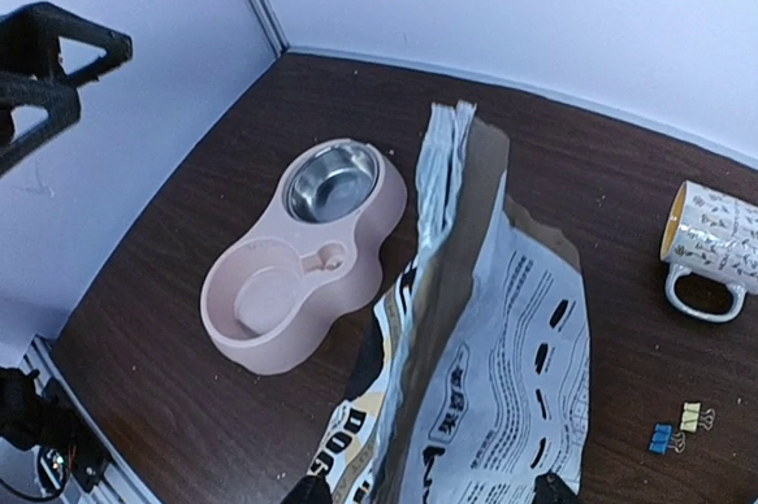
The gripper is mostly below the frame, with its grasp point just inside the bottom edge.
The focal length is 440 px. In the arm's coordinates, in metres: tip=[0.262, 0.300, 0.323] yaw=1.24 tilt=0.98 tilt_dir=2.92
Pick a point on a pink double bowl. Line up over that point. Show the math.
Pink double bowl: at (304, 266)
Going straight down, the gripper lands at: (467, 500)
Gap right in the picture ≈ -0.174 m
Gap up in the picture ≈ 0.238 m
Picture right, in the arm's axes = (cos(yaw), sin(yaw)) = (cos(1.24), sin(1.24)) = (0.325, 0.946)
Picture up, in the arm's axes = (-sin(yaw), cos(yaw)) = (-0.946, 0.325)
Move = gap right × picture right + gap up × picture up = -0.174 × (0.325, 0.946) + 0.238 × (-0.946, 0.325) = (-0.282, -0.087) m
New position = tip + move = (0.262, 0.300) + (-0.282, -0.087) = (-0.020, 0.213) m
Length of the move = √((-0.282)² + (-0.087)²) = 0.295 m
Lined up to begin with (within 0.02 m)? 0.295 ≥ 0.02, so no
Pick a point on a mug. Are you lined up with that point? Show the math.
Mug: at (720, 238)
Going straight down, the gripper lands at: (467, 500)
Gap right in the picture ≈ 0.245 m
Gap up in the picture ≈ 0.196 m
Picture right, in the arm's axes = (cos(yaw), sin(yaw)) = (cos(1.24), sin(1.24)) = (0.325, 0.946)
Picture up, in the arm's axes = (-sin(yaw), cos(yaw)) = (-0.946, 0.325)
Move = gap right × picture right + gap up × picture up = 0.245 × (0.325, 0.946) + 0.196 × (-0.946, 0.325) = (-0.106, 0.295) m
New position = tip + move = (0.262, 0.300) + (-0.106, 0.295) = (0.156, 0.595) m
Length of the move = √((-0.106)² + 0.295²) = 0.313 m
Lined up (within 0.02 m)? 0.313 ≥ 0.02, so no
